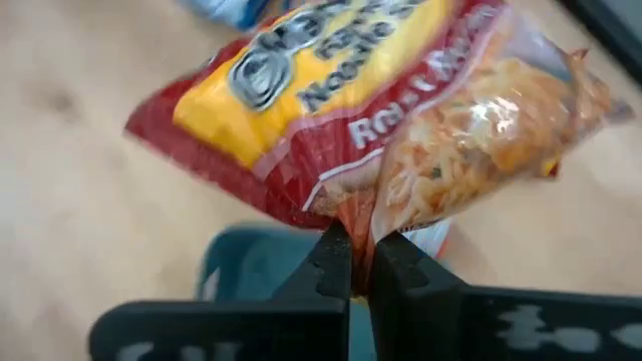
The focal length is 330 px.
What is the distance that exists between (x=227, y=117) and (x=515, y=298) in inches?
3.68

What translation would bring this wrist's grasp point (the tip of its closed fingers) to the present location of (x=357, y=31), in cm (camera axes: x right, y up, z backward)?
(0.2, 7.1, -0.3)

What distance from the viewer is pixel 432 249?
0.974 ft

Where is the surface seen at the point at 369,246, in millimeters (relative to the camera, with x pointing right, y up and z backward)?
(13, -17, -87)

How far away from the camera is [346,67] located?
10.7cm

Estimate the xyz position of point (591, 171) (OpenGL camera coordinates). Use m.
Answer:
(0.281, 0.010, -0.336)

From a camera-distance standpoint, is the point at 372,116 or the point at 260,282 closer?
the point at 372,116

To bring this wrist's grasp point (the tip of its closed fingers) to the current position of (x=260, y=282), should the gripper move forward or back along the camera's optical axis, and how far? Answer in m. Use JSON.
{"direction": "forward", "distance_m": 0.228}

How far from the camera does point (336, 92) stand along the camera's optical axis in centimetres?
10.3

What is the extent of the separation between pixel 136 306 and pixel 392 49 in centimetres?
10.3

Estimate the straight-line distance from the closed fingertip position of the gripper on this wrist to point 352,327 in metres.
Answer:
0.253

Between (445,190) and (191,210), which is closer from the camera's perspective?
(445,190)

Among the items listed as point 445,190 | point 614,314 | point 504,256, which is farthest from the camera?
point 504,256

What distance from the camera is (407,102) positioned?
102 millimetres

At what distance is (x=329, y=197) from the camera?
95mm

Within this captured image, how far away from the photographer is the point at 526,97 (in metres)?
0.103

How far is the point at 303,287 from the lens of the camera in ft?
0.206

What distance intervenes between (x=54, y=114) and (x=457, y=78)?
1.410 feet

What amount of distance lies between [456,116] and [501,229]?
0.283 metres

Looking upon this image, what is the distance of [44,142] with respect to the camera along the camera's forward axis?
0.358m

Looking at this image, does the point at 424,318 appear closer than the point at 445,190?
Yes

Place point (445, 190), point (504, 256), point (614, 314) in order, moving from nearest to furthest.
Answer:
point (614, 314), point (445, 190), point (504, 256)

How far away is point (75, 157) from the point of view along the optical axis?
0.355 meters

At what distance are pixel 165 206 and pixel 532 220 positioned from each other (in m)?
0.386

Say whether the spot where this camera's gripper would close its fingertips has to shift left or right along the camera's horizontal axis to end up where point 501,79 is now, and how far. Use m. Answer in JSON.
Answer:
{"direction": "right", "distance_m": 0.048}

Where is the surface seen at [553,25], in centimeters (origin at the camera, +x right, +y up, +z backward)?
(25.3, 17.1, -35.1)

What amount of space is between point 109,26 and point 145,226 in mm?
232
